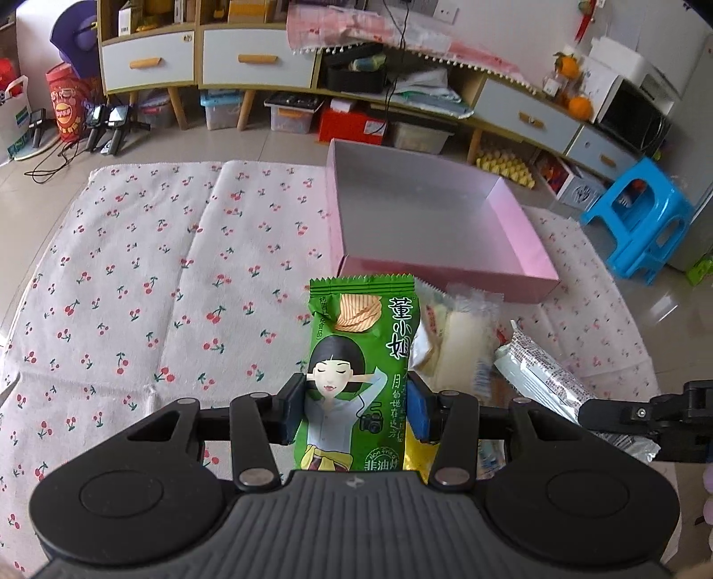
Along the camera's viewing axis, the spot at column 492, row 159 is 46 inches out.
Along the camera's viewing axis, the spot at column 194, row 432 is 3 inches out.
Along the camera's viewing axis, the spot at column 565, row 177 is 45 inches out.
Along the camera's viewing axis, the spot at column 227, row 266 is 11 inches out.
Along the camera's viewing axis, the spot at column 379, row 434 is 5 inches out.
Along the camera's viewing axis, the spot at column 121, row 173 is 13 inches out.
